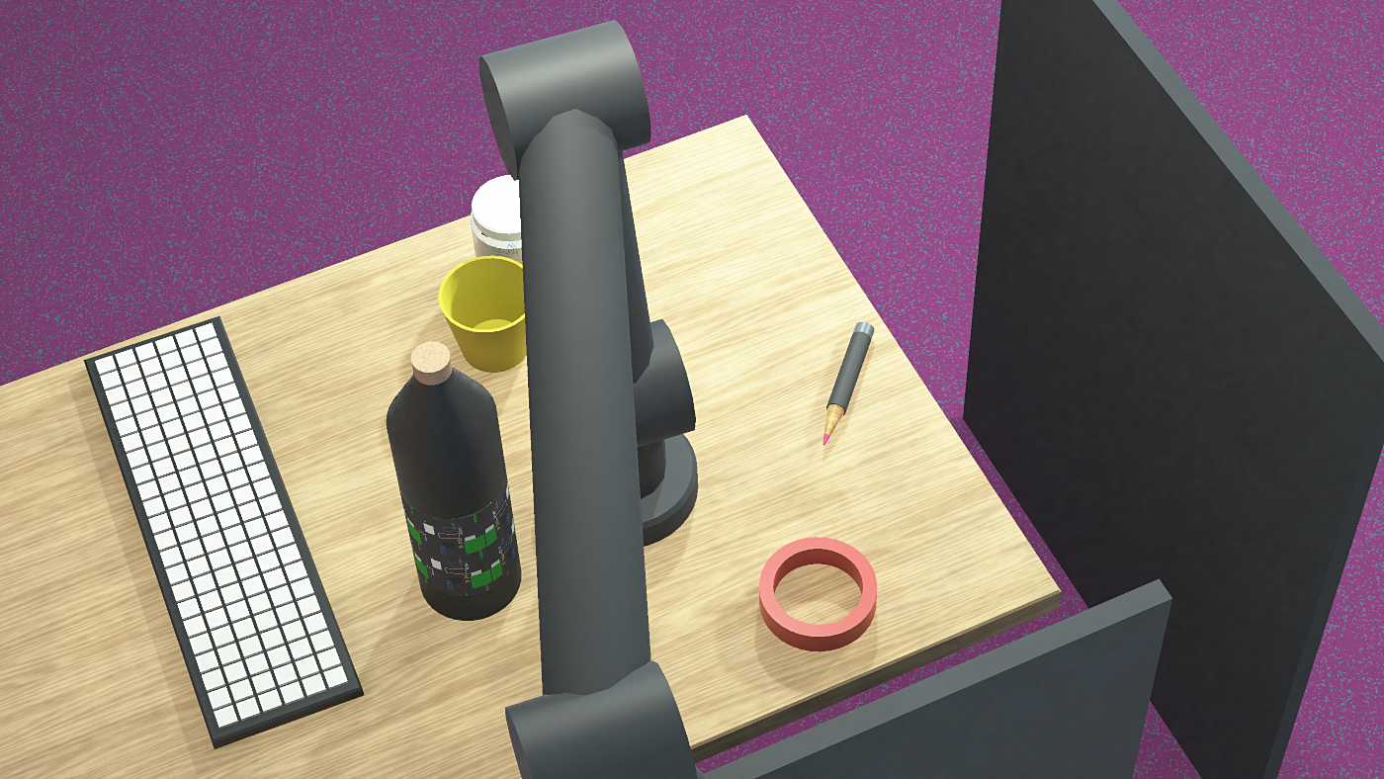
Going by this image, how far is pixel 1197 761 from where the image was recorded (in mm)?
2833

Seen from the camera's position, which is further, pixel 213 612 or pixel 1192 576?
pixel 1192 576

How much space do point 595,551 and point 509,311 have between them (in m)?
0.62

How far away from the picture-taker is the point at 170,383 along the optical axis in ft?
7.60

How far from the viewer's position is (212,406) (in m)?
2.30

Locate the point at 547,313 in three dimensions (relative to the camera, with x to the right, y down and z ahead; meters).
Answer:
(-0.105, -0.055, 1.852)

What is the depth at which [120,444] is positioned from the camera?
7.480 ft

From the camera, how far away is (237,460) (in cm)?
226.2

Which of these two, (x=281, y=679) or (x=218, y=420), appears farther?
(x=218, y=420)

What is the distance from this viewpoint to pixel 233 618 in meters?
2.16

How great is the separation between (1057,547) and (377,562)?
3.467 ft

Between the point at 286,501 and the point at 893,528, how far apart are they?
0.53 metres

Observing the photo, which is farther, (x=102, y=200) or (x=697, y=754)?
(x=102, y=200)

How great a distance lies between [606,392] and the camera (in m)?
1.82

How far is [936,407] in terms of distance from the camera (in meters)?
2.29

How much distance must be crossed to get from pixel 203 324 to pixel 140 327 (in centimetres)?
94.9

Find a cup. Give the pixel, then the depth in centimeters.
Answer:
(486, 311), 235.8 centimeters

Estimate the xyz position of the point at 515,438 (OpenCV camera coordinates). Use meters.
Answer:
(-0.158, 0.044, 2.288)
